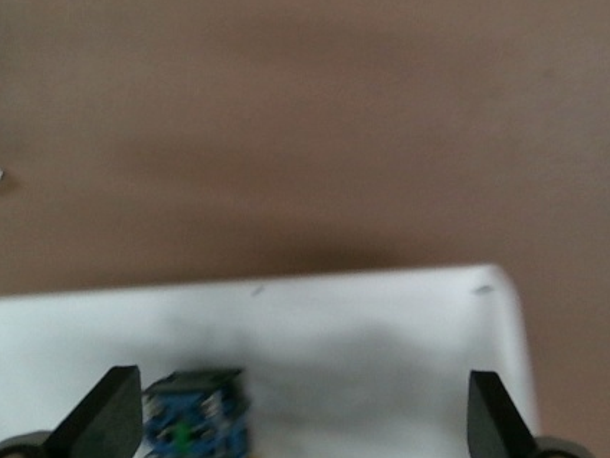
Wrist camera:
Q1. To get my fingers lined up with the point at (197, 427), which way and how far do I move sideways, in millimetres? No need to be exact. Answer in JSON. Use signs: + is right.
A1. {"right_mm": -48}

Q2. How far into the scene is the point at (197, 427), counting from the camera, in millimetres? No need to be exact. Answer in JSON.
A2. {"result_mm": 222}

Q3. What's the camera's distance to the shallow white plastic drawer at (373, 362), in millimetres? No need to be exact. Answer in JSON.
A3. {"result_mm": 228}

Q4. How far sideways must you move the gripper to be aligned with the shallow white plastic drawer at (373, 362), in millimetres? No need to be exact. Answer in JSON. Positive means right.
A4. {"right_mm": 23}

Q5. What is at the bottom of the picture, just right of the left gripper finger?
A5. It is a blurry, blocky dark and blue object with a small green patch, possibly a small electronic part.

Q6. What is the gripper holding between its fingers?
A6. Nothing; it looks open

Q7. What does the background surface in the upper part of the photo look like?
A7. It is a plain brown surface, with some soft darker shading.

